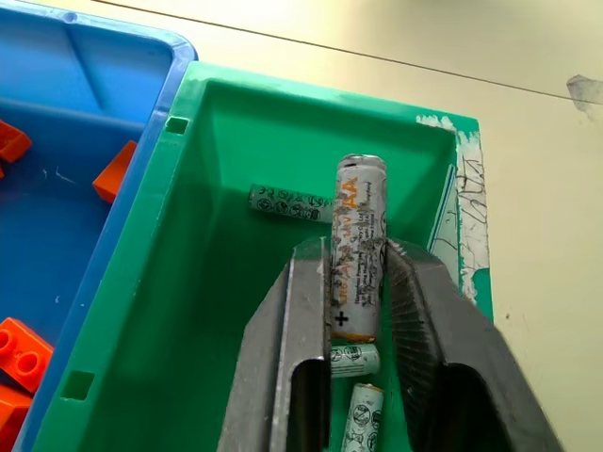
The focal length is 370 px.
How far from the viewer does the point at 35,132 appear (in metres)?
0.218

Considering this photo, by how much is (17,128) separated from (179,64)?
0.126 meters

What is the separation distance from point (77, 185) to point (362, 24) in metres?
0.270

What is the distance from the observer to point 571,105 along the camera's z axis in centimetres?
31.8

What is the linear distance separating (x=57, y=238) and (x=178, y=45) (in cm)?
12.0

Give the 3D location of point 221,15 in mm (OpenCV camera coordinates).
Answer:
(-63, -178, 311)

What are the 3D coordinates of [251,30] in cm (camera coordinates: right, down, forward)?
(-3.8, -16.3, 30.8)

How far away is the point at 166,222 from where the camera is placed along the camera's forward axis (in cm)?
12.8

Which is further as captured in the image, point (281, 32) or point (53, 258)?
point (281, 32)

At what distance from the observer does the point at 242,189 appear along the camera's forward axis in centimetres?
20.7

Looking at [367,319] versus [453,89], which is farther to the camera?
[453,89]

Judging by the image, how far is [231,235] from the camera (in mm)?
199

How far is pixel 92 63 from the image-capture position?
189mm

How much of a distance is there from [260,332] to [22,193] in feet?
0.672

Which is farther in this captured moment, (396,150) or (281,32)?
(281,32)

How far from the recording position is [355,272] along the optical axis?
0.296 feet

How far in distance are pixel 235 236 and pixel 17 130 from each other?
5.39 inches

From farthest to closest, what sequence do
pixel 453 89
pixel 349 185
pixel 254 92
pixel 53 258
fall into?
1. pixel 453 89
2. pixel 53 258
3. pixel 254 92
4. pixel 349 185

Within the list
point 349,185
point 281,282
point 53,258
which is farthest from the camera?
point 53,258

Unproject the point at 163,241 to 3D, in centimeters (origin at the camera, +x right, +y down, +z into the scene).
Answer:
(-4.6, 0.5, 12.8)

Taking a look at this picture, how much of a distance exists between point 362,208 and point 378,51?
26.6cm

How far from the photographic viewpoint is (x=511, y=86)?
31.9 cm

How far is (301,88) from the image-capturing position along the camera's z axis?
0.151m
